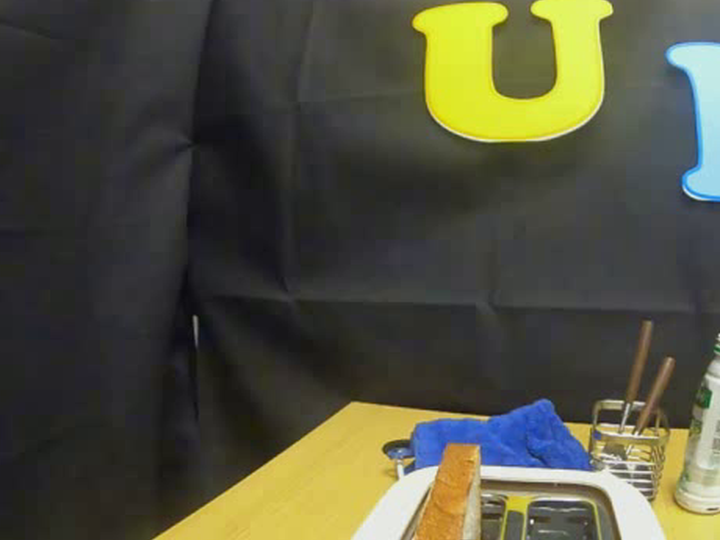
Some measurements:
* **closest to lens, the surface at x=121, y=398 or the blue cloth at x=504, y=437:** The blue cloth at x=504, y=437.
* **the white bottle at x=719, y=421 depth from viewpoint:** 36.6 centimeters.
* **true distance the surface at x=431, y=155 to the white bottle at x=719, y=421:** 58.1 centimeters.
* **lens-to-surface at x=376, y=418 distance:** 72.9 centimeters.
* **distance from camera to the surface at x=238, y=340:** 92.8 centimeters.
* **camera-to-surface at x=97, y=38 distance:** 74.4 centimeters.
* **depth at the surface at x=295, y=439:** 87.9 centimeters.
* **farther of the surface at x=198, y=295 and the surface at x=431, y=155:** The surface at x=198, y=295.
